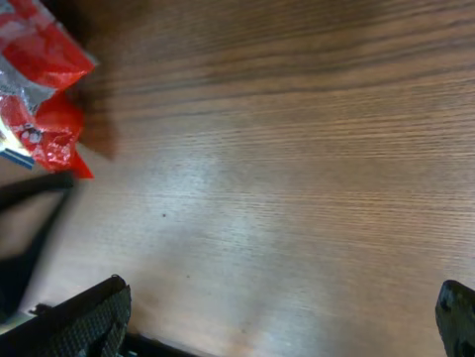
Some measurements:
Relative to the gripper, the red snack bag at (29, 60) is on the left.
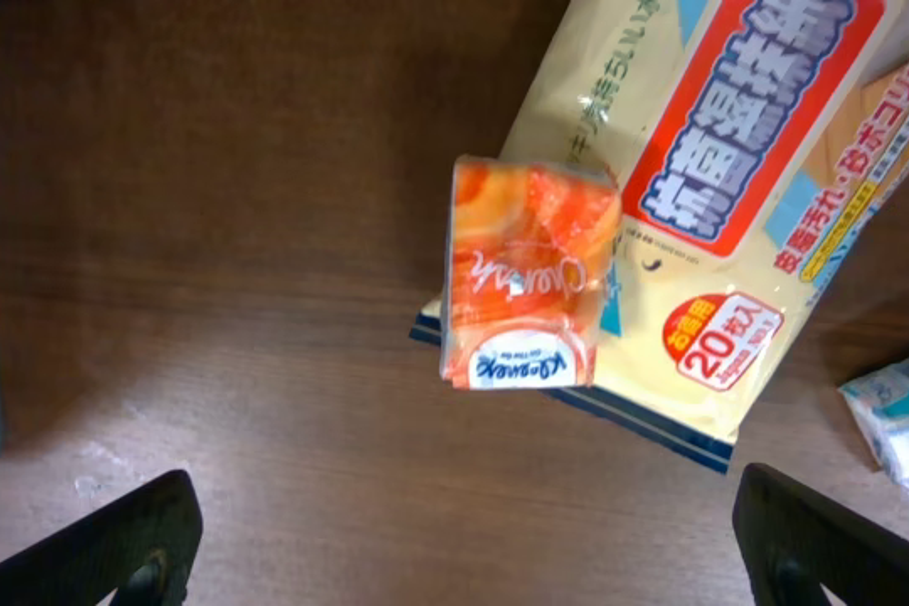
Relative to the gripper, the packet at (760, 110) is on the right.
